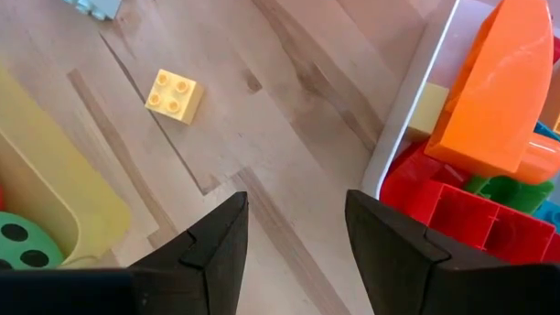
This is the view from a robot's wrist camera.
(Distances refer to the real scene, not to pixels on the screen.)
Input: Distance from pixel (265,99) to pixel (0,241)?
Output: 212 millimeters
Input: What's the distance to pixel (373,219) from the camera position?
Output: 89 millimeters
Input: What's the z-distance of pixel (0,241) from the camera?
Output: 200 millimeters
Input: Find the distance between pixel (265,99) and the camera.
Output: 237 millimeters
Input: Of pixel (402,83) and pixel (436,115), is the latter farther from the camera?
Output: nope
Input: How much distance lies between pixel (402,83) and pixel (373,219), point to point?
Output: 172 millimeters
Input: From the viewpoint of this shot, is pixel (328,308) under 300 millimeters away?
Output: yep
Input: Using depth, how far is pixel (328,308) from pixel (109,211)?
Output: 189 millimeters
